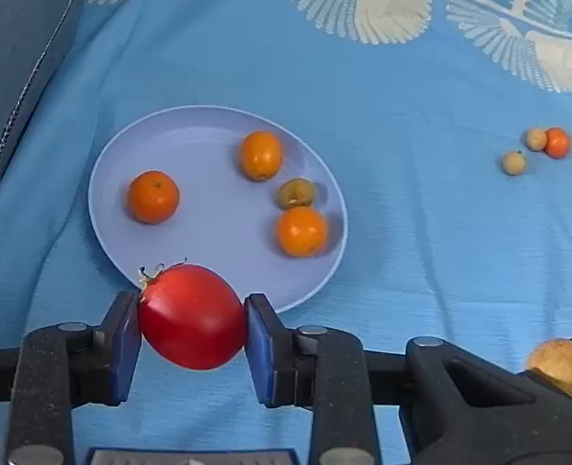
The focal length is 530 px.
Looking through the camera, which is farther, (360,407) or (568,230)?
(568,230)

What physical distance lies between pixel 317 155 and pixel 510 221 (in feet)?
0.68

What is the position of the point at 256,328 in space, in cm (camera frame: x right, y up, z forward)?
(-0.7, -2.3, 12.6)

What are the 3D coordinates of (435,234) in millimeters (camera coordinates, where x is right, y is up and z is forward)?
(129, -3, 443)

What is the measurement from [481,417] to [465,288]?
0.37 meters

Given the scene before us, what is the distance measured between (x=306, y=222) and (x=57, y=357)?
0.958 ft

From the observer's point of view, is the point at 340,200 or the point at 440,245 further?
the point at 440,245

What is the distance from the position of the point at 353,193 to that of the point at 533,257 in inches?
7.33

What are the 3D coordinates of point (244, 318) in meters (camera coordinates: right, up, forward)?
(-0.010, -0.022, 0.138)

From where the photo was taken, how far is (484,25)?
65.8 cm

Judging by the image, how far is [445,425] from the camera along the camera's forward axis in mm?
73

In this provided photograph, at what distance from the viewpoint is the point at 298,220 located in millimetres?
372

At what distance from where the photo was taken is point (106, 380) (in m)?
0.10

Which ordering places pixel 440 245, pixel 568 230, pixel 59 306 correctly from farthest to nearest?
pixel 568 230 → pixel 440 245 → pixel 59 306

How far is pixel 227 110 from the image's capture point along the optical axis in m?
0.42

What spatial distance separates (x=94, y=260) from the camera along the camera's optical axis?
332 mm

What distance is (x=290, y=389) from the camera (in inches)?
4.25

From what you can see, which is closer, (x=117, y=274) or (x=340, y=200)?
(x=117, y=274)

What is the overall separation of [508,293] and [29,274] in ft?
1.23

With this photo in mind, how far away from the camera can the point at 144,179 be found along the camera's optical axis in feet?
1.16

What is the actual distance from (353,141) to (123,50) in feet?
0.75

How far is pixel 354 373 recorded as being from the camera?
0.298 feet

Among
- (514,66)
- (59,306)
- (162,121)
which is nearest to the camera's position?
(59,306)
